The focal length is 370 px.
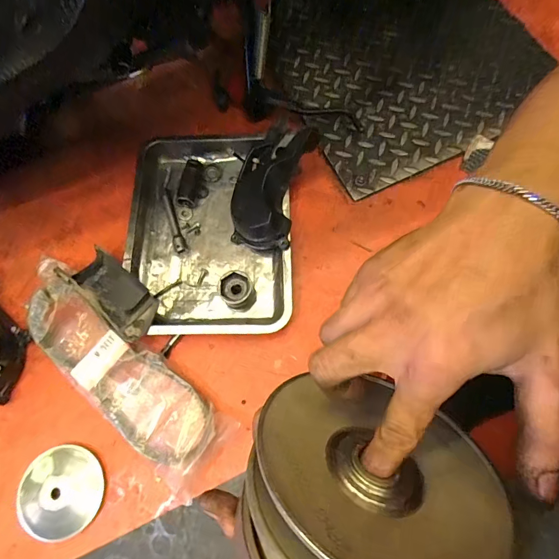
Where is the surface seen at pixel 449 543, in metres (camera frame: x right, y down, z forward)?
(0.077, 0.120, 0.167)

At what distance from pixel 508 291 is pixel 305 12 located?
2.590 feet

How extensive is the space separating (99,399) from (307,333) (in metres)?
0.313

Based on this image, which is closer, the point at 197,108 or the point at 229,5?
the point at 229,5

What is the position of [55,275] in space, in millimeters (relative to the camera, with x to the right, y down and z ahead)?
(-347, -6, 565)

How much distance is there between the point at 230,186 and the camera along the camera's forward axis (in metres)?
0.656

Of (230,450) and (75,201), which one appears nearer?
(230,450)

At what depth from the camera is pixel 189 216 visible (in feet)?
2.072

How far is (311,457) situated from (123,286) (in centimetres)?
44.3

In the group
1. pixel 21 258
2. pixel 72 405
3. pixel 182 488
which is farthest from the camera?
pixel 21 258

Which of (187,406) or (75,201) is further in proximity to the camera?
(75,201)

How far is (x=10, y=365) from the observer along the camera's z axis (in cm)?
54.0

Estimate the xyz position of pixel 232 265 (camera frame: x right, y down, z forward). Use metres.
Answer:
(-0.078, -0.023, 0.605)

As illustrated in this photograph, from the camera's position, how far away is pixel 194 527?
1.599 feet

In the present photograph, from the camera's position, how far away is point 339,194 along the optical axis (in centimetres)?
63.9

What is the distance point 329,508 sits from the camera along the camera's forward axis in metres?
0.172

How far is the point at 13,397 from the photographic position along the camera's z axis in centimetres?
54.9

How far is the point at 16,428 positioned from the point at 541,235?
26.33 inches

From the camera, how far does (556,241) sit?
17.4 cm

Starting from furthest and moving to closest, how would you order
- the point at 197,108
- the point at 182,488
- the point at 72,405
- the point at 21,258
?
1. the point at 197,108
2. the point at 21,258
3. the point at 72,405
4. the point at 182,488

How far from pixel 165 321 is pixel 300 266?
9.10 inches

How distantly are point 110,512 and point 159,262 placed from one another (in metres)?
0.363

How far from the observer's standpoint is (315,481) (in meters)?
0.184
